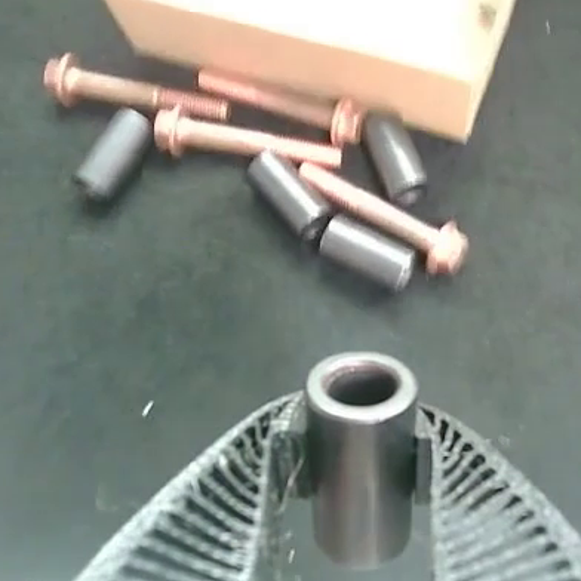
Find the depth of the dark sleeve. Measure in cm. 11
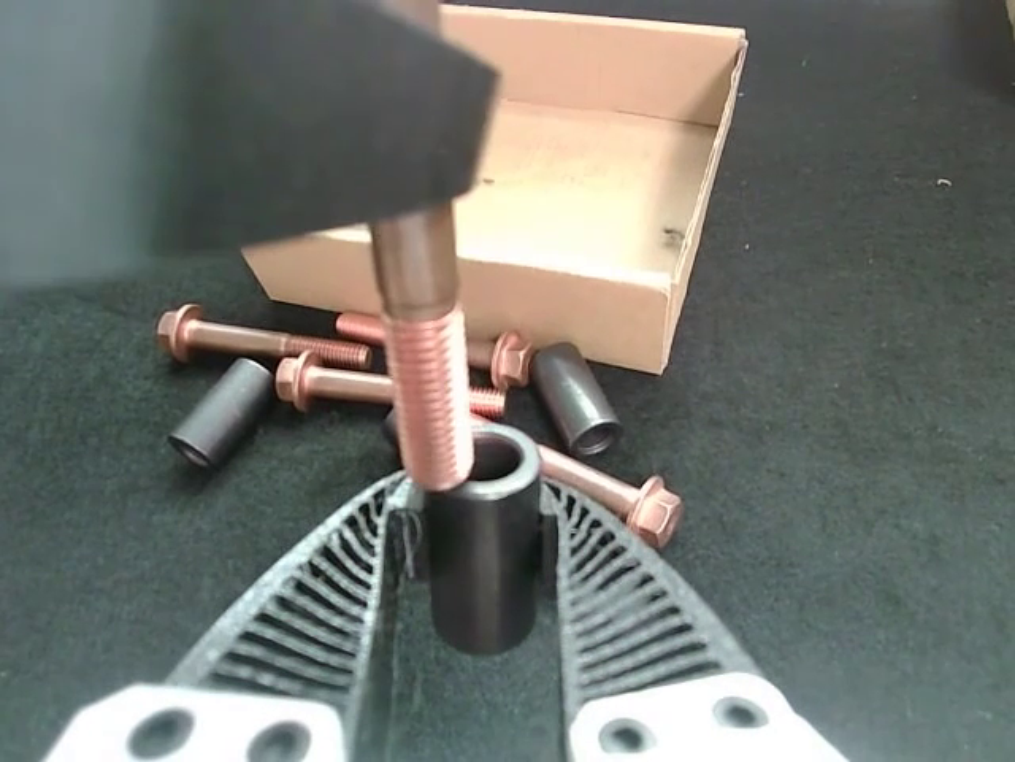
Find the depth of the sleeve. Measure in cm. 12
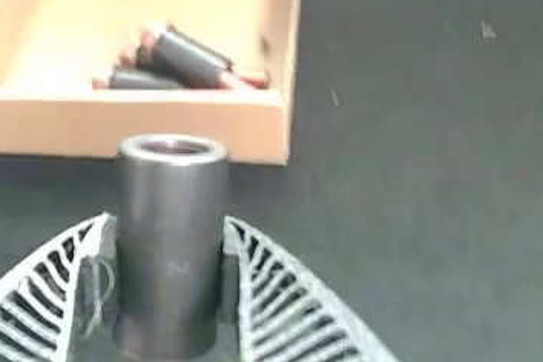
Find the depth of the black sleeve. Measure in cm. 11
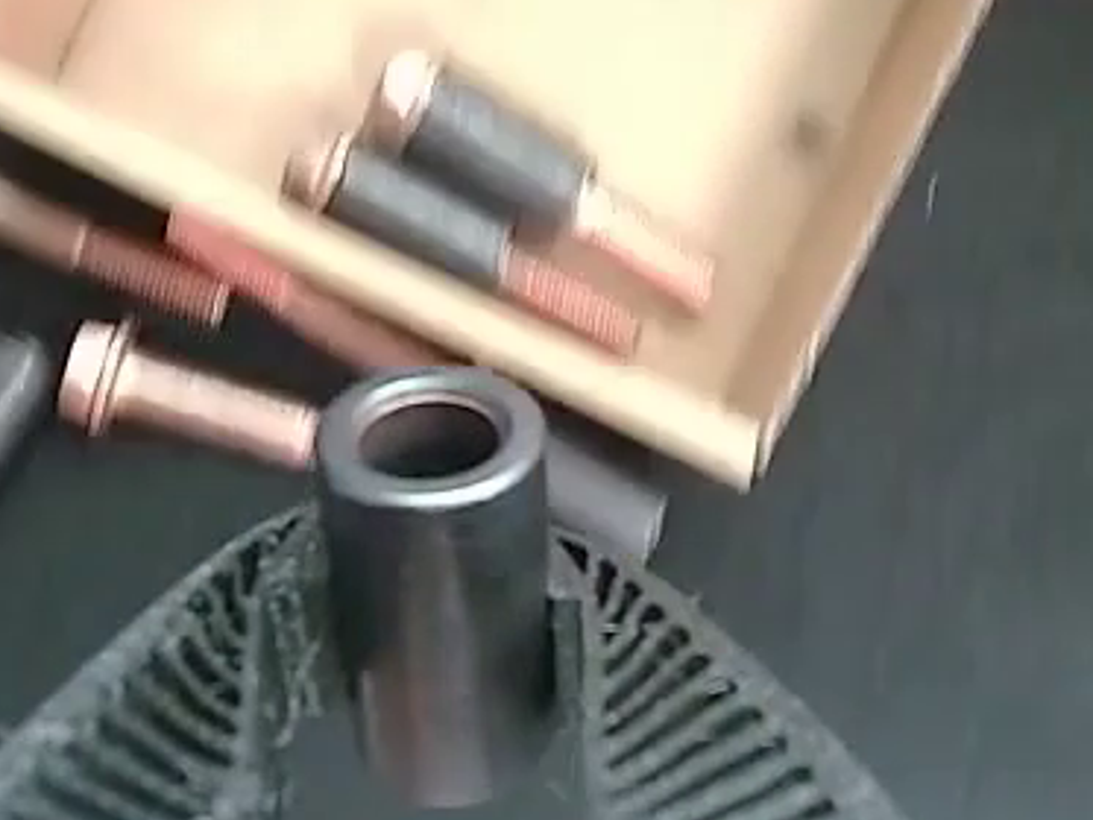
Find the depth of the dark sleeve. Measure in cm. 11
